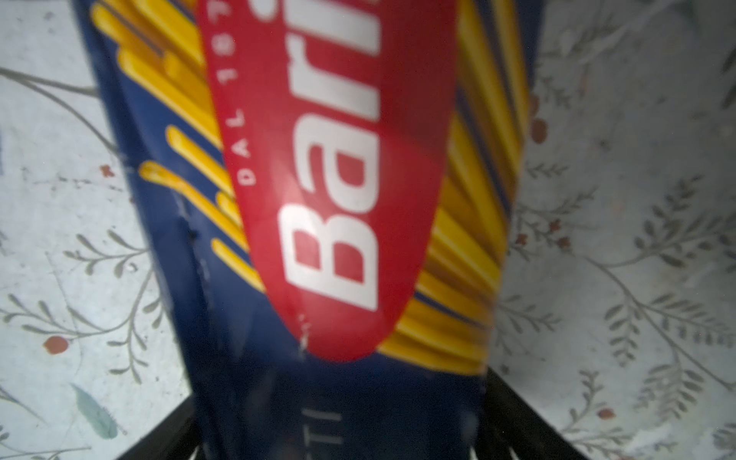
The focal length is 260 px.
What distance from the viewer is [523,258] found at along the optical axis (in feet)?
0.268

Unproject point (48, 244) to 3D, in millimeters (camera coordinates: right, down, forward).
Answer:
(-102, 7, 85)

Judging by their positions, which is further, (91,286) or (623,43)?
(91,286)

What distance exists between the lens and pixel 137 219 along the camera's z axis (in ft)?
0.268

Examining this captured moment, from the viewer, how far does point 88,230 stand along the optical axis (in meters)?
0.084

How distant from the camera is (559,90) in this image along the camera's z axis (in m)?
0.067

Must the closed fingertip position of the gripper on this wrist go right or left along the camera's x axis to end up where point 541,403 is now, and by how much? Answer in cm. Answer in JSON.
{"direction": "right", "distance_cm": 7.3}

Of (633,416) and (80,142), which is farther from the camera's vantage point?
(633,416)

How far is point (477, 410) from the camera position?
71 mm

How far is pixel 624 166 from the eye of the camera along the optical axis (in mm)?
72

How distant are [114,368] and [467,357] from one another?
129 millimetres

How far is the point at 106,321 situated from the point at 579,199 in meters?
0.163

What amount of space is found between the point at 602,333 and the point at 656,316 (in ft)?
0.056

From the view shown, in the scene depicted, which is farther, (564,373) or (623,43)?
(564,373)

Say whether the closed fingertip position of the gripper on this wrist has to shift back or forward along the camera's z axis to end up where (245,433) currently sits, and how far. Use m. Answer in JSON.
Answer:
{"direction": "back", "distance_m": 0.033}

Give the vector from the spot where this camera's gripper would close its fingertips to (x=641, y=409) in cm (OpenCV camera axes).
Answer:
(11.0, 1.6, 0.4)

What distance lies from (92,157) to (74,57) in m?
0.025

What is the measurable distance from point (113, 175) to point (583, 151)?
0.137 m

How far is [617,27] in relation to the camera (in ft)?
0.207

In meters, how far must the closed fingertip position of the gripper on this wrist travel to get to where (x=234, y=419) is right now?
0.044

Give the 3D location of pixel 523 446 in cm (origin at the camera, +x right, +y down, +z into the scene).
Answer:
(4.0, 5.0, 6.2)

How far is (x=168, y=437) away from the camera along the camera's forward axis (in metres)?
0.060

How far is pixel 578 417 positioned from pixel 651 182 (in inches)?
3.38

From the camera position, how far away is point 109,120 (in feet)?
0.235

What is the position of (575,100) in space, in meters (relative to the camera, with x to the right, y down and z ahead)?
(0.059, -0.031, 0.068)
